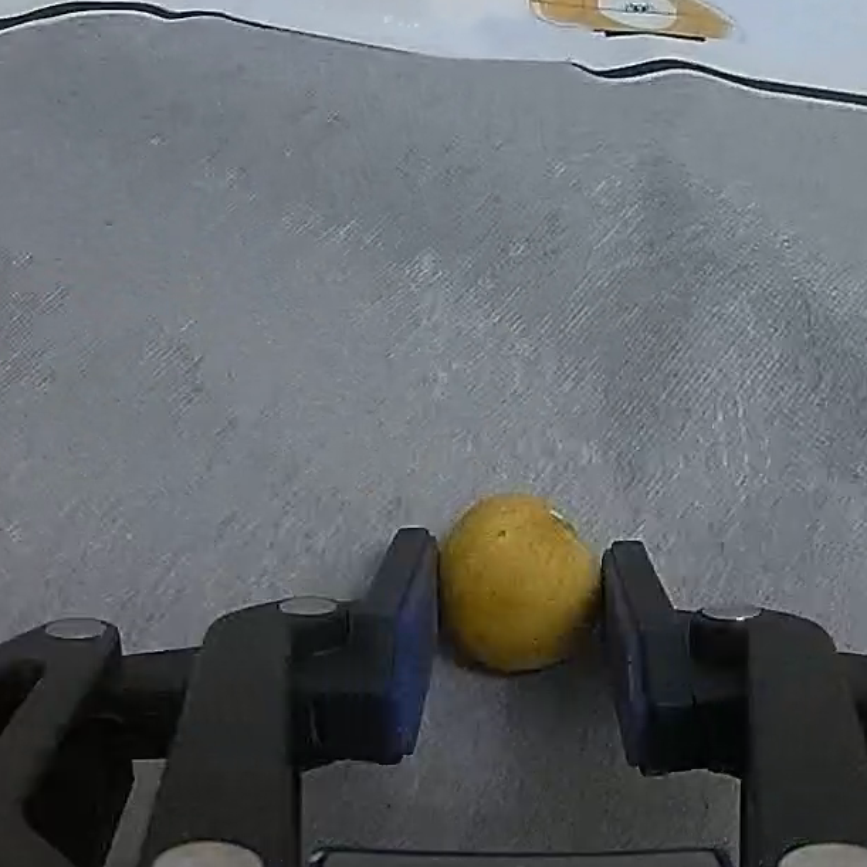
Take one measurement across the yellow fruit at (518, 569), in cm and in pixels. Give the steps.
Physical span ≈ 2.3 cm
Opposite edges: (518, 494), (518, 671)
Apparent span = 671 − 494 = 177 px
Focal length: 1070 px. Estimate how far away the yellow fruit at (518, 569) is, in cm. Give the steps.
Depth = focal length × physical span / apparent span = 1070 × 2.3 / 177 = 13.9 cm
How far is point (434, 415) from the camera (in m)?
0.182
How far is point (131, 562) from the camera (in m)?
0.153
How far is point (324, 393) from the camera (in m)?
0.184
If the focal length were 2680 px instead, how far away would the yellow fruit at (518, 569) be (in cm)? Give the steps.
Depth = focal length × physical span / apparent span = 2680 × 2.3 / 177 = 34.8 cm
